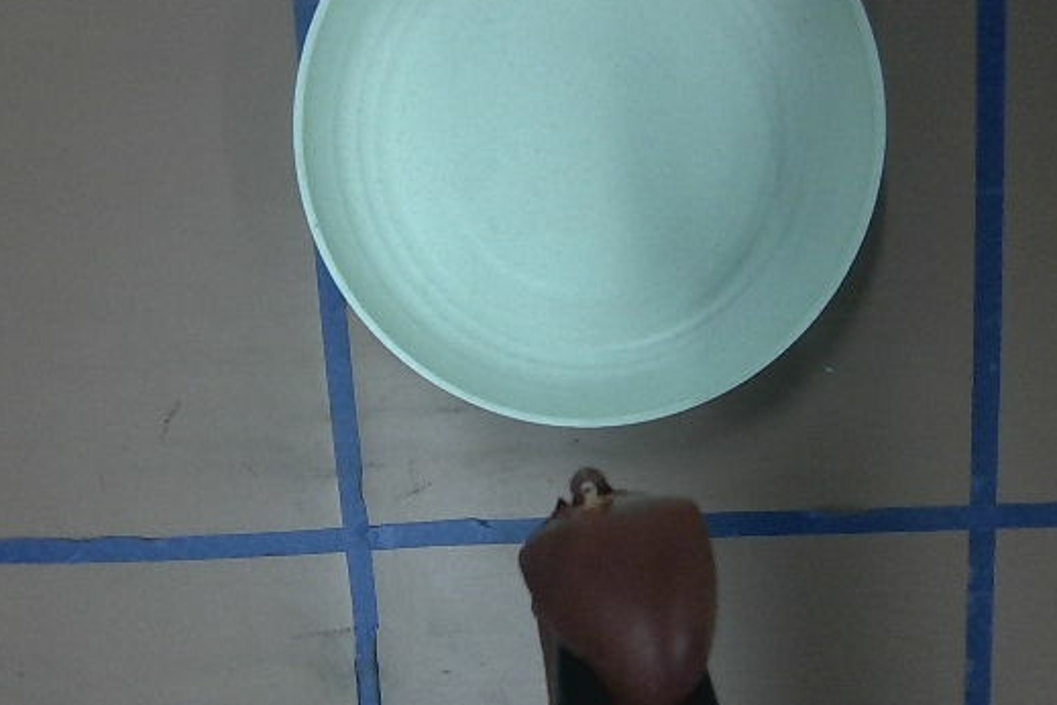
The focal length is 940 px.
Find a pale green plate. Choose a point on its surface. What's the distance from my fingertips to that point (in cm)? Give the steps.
Where the fingertips would meet: pixel (624, 686), depth: about 16.0 cm
Pale green plate: pixel (589, 119), depth: about 33.7 cm
Ahead = object depth - fingertip depth = 33.7 - 16.0 = 17.7 cm
Right of the fingertips: about 0.1 cm
Down from the fingertips: about -13.8 cm
Distance = sqrt(ahead^2 + right^2 + down^2) = sqrt(17.7^2 + 0.1^2 + (-13.8)^2) = 22.4 cm
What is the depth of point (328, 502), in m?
0.369
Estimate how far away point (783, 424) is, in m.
0.354
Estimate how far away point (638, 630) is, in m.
0.130
